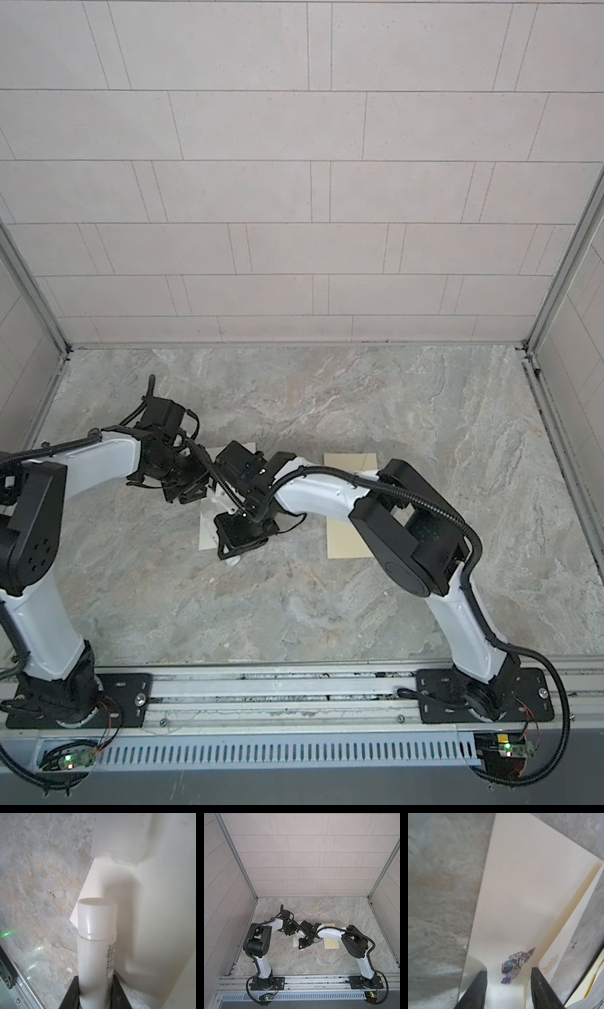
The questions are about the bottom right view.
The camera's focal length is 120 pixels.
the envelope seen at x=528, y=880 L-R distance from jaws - 1.5 cm right
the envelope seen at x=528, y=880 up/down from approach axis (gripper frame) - 6.5 cm up
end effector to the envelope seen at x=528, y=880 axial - 2.0 cm
